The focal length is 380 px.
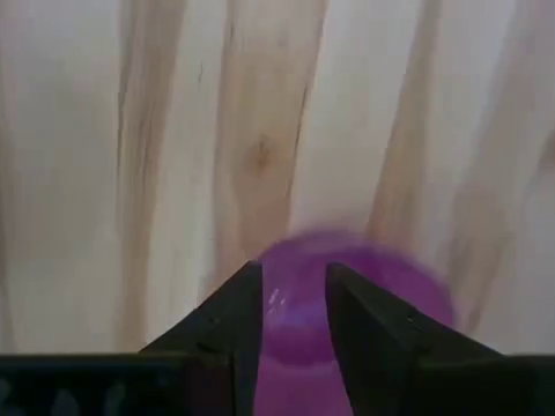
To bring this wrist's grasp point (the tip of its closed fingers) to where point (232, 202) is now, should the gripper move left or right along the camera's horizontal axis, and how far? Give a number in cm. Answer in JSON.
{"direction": "left", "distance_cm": 2.9}

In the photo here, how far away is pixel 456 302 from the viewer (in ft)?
0.80

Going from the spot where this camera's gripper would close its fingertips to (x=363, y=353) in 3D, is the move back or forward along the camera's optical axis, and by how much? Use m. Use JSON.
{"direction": "back", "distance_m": 0.032}

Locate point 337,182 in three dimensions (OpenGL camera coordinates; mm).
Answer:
(32, 14, -202)

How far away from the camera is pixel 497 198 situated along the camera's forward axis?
22.5 cm

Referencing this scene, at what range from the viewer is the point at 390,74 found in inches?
7.42

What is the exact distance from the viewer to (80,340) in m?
0.20

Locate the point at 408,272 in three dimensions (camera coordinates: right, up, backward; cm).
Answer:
(7.9, -3.9, -22.9)

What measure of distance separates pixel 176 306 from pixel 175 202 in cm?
6.2

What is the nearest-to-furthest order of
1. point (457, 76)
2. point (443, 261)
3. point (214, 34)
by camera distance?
1. point (214, 34)
2. point (457, 76)
3. point (443, 261)

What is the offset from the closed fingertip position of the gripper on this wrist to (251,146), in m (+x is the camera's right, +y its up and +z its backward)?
(-0.018, 0.051, -0.078)

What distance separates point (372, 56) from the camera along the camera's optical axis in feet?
0.60

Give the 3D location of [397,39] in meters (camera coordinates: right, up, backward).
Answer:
(0.058, 0.081, -0.184)

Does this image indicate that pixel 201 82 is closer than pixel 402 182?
Yes

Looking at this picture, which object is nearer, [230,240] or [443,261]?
[230,240]

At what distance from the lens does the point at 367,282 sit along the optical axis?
3.59 inches

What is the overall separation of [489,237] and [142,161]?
8.13 inches

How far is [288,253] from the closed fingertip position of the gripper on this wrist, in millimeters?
100

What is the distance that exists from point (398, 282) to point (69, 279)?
0.609ft

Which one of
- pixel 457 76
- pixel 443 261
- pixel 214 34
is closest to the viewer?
pixel 214 34

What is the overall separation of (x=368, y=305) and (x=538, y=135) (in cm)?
19.8

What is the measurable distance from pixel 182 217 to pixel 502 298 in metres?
0.21

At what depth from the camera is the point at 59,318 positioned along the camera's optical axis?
0.650ft

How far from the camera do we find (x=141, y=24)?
6.32 inches

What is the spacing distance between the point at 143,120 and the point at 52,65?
1.73 inches

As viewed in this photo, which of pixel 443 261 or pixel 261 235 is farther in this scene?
pixel 443 261

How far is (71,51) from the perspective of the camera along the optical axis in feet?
0.52
